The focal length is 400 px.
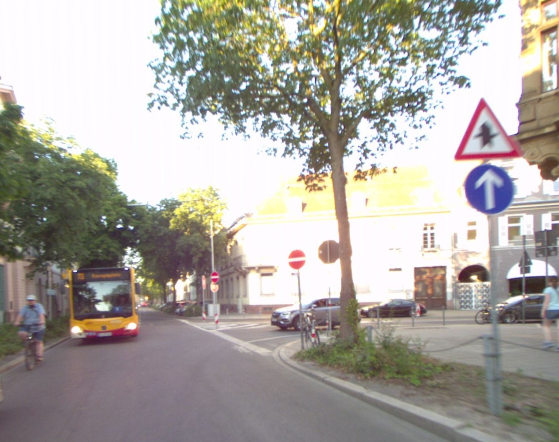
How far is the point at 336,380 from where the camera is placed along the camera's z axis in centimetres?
742

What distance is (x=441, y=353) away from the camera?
9937 millimetres

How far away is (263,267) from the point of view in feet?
121

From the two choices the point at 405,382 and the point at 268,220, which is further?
the point at 268,220

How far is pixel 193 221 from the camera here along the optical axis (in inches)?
1393

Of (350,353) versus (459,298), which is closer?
(350,353)

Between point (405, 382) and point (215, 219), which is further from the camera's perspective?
point (215, 219)

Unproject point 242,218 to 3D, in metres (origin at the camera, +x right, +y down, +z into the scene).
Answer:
(-4.39, -0.23, 45.12)

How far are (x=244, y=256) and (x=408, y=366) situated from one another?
32.4m

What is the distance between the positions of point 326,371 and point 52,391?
217 inches

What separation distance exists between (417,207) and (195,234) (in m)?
18.6

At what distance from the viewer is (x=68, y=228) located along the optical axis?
870 inches

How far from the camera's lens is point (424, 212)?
122 feet

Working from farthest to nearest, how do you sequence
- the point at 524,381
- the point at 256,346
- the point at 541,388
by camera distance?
1. the point at 256,346
2. the point at 524,381
3. the point at 541,388

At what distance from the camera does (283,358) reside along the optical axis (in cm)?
1054

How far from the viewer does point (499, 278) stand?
35.8m

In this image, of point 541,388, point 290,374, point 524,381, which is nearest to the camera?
point 541,388

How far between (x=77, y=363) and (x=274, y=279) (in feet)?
88.7

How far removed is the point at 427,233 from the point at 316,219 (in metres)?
11.9

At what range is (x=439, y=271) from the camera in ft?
120

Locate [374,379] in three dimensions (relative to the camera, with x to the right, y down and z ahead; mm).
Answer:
(1602, 2709, 6928)

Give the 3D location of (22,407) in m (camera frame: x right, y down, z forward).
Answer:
(-4.20, 2.96, 5.53)

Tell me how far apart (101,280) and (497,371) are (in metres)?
12.4
